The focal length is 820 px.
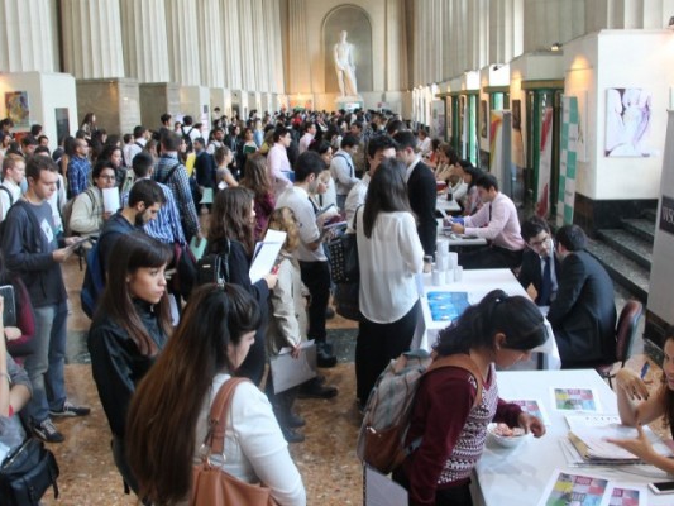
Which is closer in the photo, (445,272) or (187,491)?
(187,491)

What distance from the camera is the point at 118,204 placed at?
5.93m

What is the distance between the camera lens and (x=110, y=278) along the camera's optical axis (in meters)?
2.89

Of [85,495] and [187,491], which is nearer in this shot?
[187,491]

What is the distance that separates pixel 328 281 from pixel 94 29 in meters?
12.7

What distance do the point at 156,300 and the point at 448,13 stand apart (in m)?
27.7

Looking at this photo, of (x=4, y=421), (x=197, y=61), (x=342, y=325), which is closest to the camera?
(x=4, y=421)

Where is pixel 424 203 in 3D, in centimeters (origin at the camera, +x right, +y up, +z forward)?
(64, 36, 600)

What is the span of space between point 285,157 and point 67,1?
9147 millimetres

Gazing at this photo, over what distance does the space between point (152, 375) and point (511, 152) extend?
13.2m

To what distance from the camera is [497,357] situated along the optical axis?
2653 millimetres

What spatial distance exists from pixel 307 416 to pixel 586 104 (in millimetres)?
6195

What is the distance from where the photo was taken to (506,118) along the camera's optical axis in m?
14.7

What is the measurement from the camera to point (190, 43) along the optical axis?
2389 centimetres

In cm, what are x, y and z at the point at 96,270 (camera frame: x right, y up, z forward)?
(-126, -9, 428)

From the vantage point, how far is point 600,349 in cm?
470

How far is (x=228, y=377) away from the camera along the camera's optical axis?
218 centimetres

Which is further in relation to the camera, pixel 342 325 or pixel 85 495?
pixel 342 325

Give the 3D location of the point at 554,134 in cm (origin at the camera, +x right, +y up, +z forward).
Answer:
(310, 168, 1176)

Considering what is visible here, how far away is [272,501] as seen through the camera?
7.06 ft

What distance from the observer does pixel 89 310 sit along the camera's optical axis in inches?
166

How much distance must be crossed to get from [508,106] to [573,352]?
36.1 ft

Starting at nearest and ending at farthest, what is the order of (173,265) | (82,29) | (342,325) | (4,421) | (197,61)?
1. (4,421)
2. (173,265)
3. (342,325)
4. (82,29)
5. (197,61)
